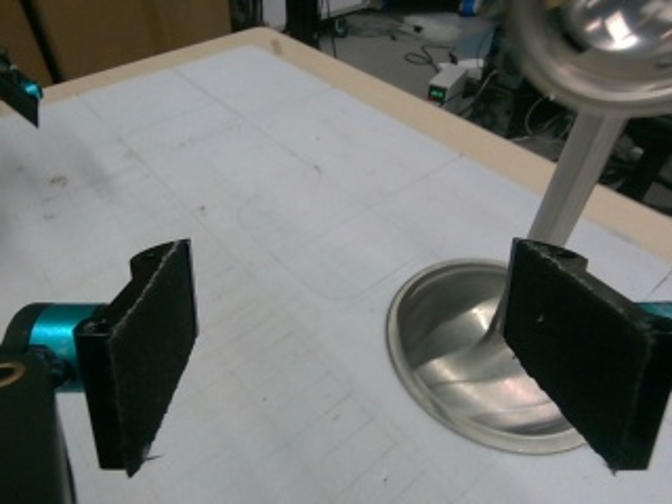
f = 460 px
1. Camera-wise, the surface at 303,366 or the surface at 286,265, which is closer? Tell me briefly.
The surface at 303,366 is closest.
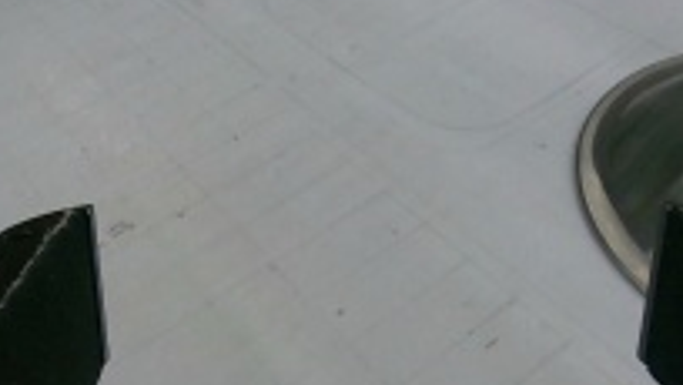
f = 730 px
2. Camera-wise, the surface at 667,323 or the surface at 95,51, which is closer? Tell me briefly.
The surface at 667,323 is closest.
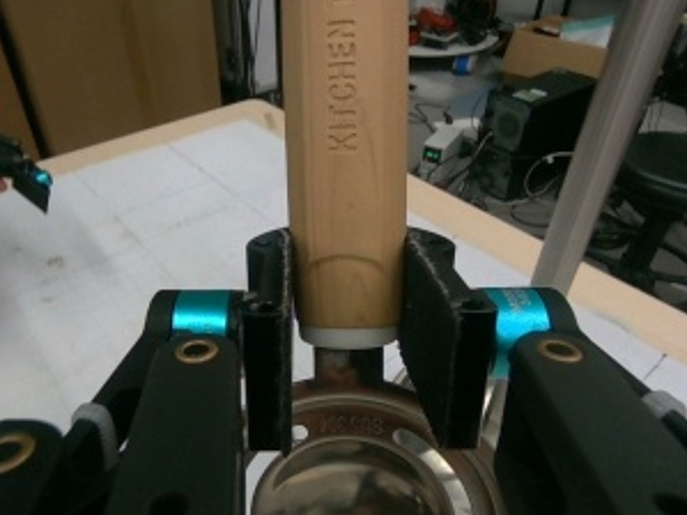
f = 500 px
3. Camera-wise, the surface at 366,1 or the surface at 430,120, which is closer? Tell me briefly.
The surface at 366,1 is closest.
